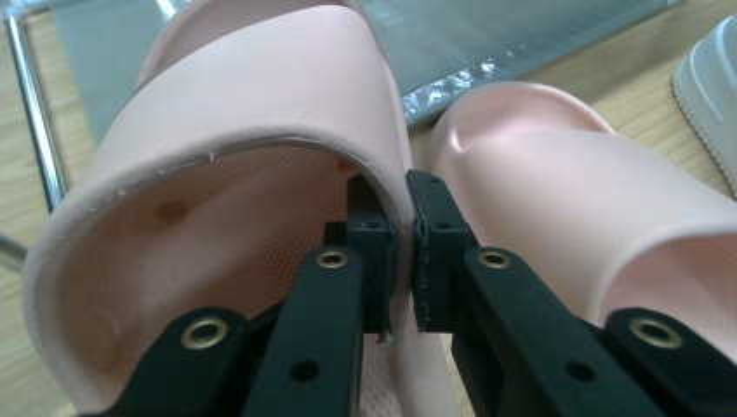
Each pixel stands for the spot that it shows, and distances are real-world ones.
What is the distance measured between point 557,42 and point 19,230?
1.165 feet

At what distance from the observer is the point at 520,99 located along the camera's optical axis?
199mm

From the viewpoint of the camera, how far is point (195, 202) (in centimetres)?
14.0

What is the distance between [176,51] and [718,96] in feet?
0.952

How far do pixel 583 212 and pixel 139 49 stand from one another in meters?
0.297

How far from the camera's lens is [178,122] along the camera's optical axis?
86 mm

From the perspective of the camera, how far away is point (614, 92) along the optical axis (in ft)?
0.843

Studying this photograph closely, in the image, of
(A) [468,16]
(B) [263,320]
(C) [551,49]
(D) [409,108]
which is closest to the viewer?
(B) [263,320]

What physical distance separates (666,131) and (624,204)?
17.0cm

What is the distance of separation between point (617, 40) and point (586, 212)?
23.9 centimetres

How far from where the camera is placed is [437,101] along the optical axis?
240mm

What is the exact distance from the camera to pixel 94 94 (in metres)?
0.245

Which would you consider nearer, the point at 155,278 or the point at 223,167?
the point at 155,278

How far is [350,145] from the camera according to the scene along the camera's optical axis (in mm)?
83

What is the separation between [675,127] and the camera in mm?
241

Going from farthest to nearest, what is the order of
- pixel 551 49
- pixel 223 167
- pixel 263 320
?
pixel 551 49 > pixel 223 167 > pixel 263 320

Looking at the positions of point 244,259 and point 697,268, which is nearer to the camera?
point 244,259

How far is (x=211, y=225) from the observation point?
14.0 centimetres

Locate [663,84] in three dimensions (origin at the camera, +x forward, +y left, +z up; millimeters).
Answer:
(262, -208, 87)

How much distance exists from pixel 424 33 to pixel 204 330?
0.898ft

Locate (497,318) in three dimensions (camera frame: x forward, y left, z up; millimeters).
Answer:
(60, -21, -18)

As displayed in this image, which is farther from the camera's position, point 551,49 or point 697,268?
point 551,49

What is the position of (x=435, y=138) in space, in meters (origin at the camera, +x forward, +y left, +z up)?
(0.206, -0.038, 0.038)
